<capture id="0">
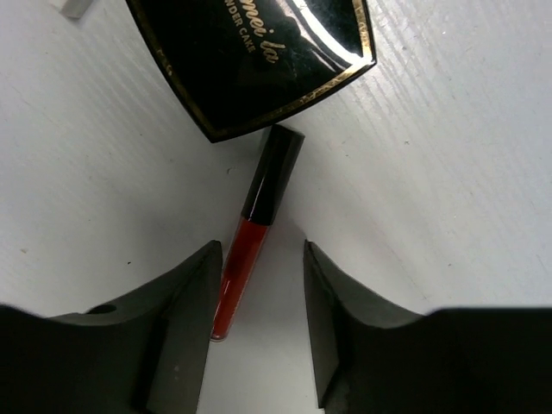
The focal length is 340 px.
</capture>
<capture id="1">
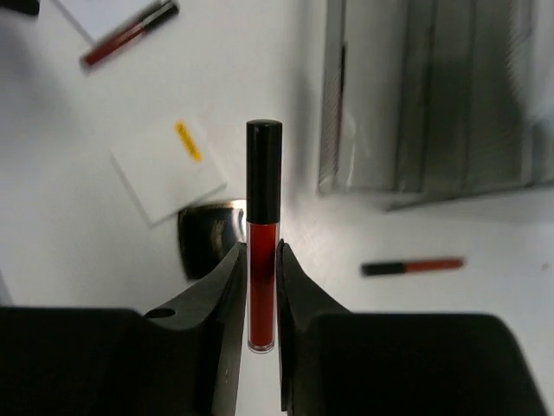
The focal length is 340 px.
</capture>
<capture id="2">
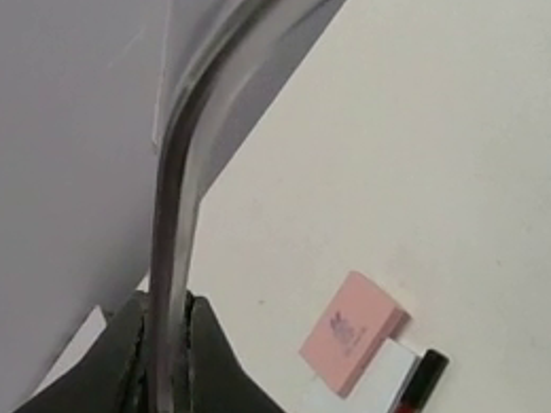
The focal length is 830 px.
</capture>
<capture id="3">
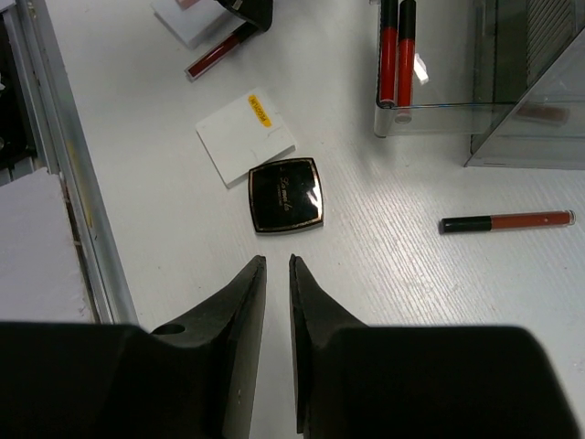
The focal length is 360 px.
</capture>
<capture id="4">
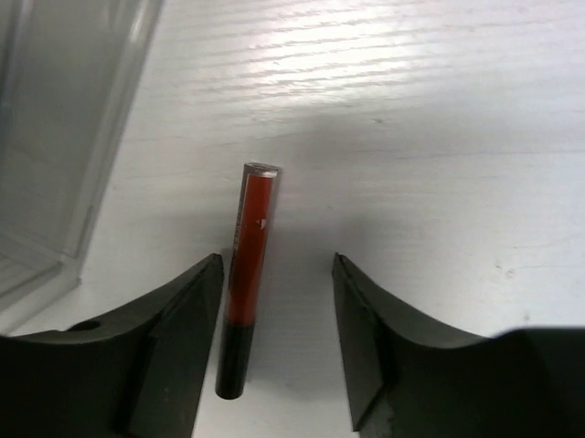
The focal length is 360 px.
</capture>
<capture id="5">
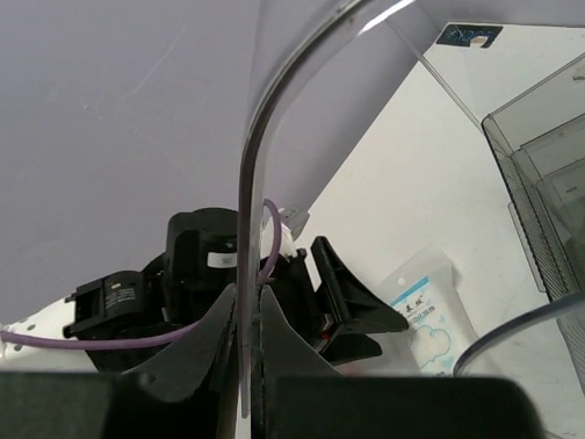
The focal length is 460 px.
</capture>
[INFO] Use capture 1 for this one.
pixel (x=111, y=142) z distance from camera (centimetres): 30.3
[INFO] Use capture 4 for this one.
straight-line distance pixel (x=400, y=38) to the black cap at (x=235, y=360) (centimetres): 14.1
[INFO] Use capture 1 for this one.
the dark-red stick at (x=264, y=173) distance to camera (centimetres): 12.4
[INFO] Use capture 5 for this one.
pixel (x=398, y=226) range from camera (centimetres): 59.6
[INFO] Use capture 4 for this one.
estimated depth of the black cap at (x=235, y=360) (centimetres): 15.4
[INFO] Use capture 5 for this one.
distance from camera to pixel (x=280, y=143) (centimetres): 73.5
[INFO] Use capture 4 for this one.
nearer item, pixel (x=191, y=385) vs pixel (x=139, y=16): pixel (x=191, y=385)
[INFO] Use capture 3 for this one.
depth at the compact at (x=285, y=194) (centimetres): 32.3
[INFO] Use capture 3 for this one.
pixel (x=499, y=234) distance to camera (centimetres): 30.6
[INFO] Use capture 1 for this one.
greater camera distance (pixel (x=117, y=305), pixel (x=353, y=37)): pixel (x=353, y=37)
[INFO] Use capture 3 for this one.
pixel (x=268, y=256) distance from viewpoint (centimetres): 33.3
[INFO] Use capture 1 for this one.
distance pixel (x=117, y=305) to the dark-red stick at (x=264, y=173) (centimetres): 23.5
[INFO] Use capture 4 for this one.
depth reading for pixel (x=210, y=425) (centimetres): 17.7
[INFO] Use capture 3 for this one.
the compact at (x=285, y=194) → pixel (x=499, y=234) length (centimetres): 18.9
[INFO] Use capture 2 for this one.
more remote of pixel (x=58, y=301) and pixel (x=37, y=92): pixel (x=58, y=301)
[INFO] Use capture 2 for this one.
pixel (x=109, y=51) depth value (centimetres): 72.1
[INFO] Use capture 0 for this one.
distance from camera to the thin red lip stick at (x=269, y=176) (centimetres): 12.9
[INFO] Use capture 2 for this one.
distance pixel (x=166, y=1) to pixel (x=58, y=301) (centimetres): 33.5
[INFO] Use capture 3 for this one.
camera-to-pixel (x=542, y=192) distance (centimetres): 30.8
